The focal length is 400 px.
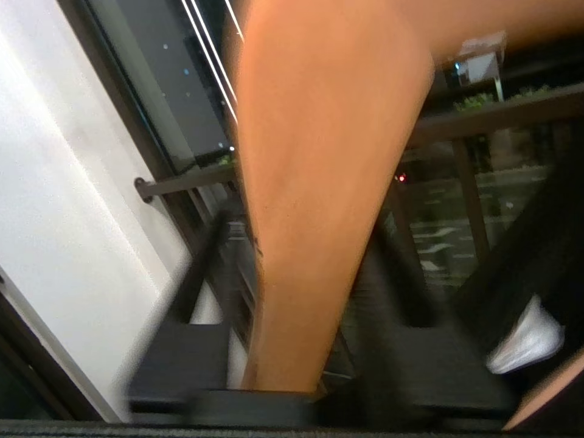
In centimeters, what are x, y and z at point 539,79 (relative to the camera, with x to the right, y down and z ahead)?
(34.0, -19.2, 57.3)

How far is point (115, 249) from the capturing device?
3.508ft

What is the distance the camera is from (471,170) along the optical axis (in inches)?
25.52

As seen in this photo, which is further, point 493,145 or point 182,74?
point 182,74

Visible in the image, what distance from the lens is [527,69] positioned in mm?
577

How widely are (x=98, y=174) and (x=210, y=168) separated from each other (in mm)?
333

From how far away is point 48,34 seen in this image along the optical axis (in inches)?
35.86

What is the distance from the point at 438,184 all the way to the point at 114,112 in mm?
834

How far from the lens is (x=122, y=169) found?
1059 mm

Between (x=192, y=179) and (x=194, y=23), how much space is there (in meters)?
0.357

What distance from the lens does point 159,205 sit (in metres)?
1.133

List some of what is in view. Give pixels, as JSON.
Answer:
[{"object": "wooden hanger", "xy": [319, 201]}]

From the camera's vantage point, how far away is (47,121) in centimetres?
92.8

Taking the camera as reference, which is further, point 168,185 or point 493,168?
point 168,185

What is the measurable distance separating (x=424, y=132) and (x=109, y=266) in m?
0.880

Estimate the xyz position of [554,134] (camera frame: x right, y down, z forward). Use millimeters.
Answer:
(361, -116, 573)

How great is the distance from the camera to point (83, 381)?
105.5 centimetres

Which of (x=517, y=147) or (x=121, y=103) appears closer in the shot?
(x=517, y=147)
